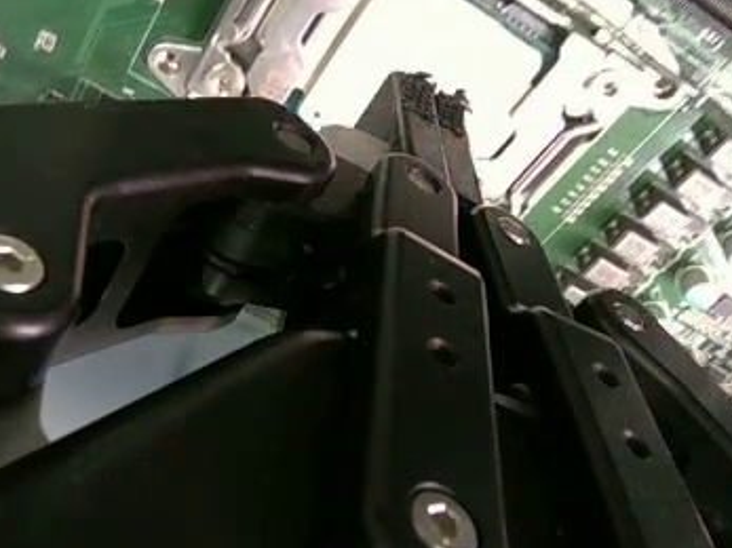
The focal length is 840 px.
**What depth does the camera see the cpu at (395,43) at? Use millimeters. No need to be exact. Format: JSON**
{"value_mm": 176}

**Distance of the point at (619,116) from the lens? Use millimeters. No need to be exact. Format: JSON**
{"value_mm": 188}

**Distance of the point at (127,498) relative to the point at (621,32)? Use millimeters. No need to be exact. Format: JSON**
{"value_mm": 151}

